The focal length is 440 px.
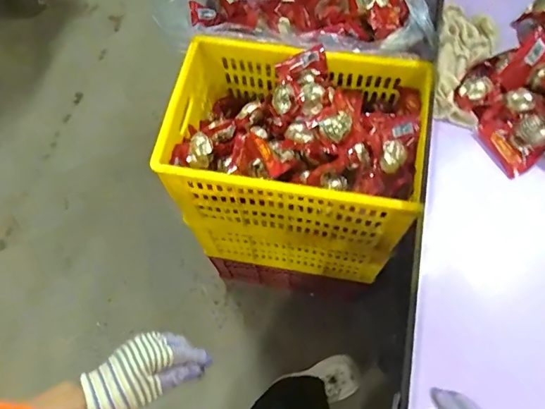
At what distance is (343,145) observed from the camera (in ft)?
2.456

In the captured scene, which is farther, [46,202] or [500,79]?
[46,202]

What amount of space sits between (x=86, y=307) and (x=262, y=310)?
0.574m

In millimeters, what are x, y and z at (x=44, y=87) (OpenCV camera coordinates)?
(-857, -439, 1640)

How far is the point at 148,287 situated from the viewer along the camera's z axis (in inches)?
56.96

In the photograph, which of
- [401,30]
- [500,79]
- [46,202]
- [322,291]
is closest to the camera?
[500,79]

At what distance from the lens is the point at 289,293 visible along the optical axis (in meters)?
1.338

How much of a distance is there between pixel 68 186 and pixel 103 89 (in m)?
0.396

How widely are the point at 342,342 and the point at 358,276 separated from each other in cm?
34.8

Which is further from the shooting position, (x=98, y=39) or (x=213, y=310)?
(x=98, y=39)

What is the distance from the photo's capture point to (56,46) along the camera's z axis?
1.662 m

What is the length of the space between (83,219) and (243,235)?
30.06 inches

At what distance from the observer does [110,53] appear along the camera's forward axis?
1679mm

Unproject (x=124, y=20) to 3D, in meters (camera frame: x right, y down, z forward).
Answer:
(-0.578, -0.715, 1.700)

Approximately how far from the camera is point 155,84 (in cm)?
169.9

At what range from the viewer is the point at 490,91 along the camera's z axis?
0.708m

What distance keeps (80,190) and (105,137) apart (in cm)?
23.8

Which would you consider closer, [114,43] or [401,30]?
[401,30]

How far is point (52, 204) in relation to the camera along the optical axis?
4.932 ft

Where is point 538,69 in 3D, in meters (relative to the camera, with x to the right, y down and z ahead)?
(0.428, -0.217, 0.702)

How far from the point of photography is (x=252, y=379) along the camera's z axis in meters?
1.358

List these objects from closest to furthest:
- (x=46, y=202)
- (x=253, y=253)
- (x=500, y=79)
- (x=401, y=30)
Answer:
(x=500, y=79) < (x=401, y=30) < (x=253, y=253) < (x=46, y=202)

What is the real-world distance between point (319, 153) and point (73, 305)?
1058 millimetres
